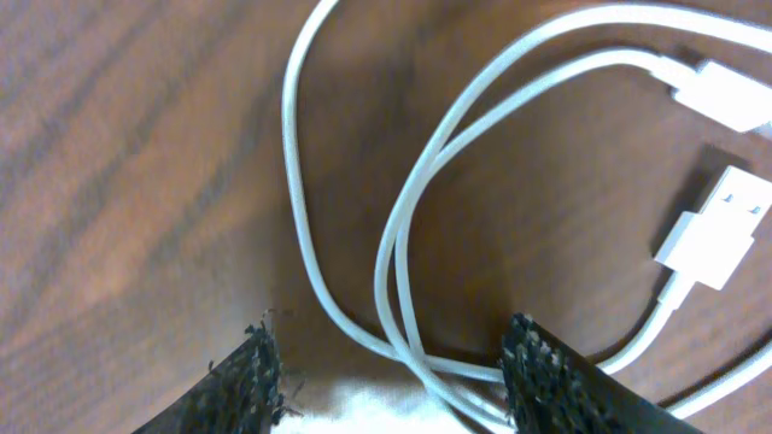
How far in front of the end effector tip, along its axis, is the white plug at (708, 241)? 0.7cm
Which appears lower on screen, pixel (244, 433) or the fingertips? pixel (244, 433)
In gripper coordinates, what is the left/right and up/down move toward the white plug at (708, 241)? 7.5cm to the right, then 2.8cm up
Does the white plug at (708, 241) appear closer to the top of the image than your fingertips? yes
